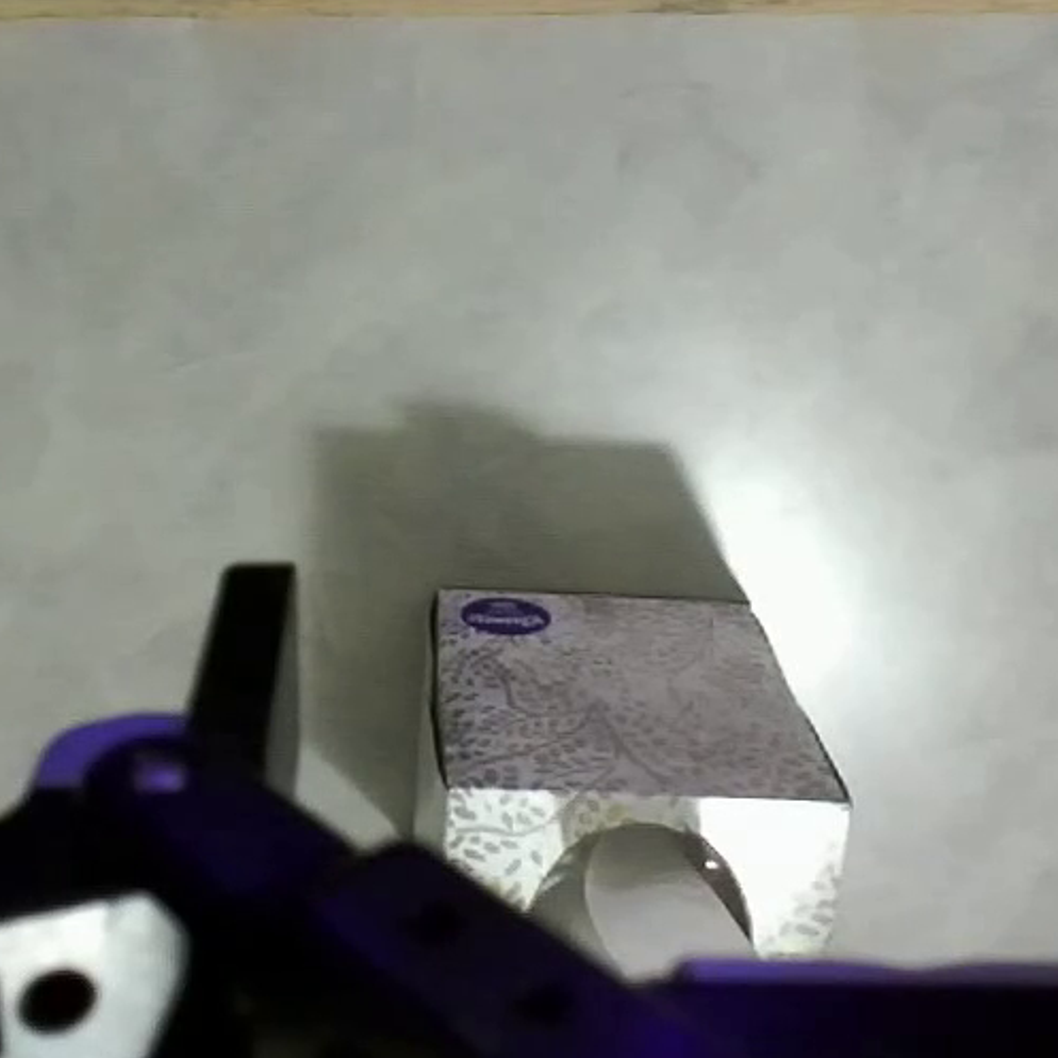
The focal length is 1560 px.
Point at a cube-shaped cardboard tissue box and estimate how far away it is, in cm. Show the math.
Location: (616, 712)
Edge pixels: (426, 751), (844, 787)
Span in pixels = √((844 - 426)² + (787 - 751)²) = 420 px
Physical span ≈ 11.9 cm
Distance = focal length · physical span / span in pixels = 1560 · 11.9 / 420 = 44.2 cm
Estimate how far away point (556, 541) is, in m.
0.549
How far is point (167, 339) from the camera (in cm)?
52.6
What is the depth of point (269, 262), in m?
0.517
